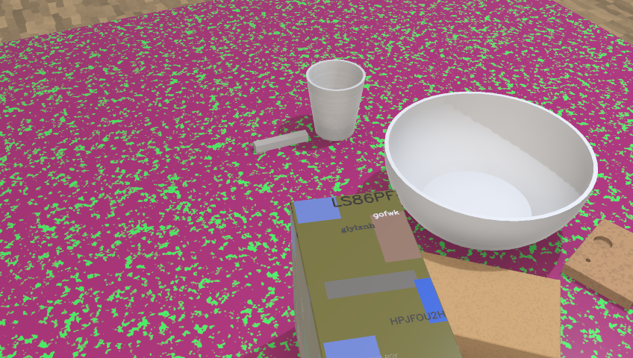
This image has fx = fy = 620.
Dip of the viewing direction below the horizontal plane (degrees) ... 41
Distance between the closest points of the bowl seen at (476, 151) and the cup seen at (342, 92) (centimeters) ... 7.0
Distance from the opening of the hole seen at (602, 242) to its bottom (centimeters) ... 0.4
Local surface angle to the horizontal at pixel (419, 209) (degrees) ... 79
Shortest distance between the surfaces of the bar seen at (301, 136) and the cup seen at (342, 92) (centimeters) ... 1.3
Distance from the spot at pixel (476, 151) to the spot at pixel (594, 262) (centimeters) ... 17.9
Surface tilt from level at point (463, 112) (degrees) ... 76
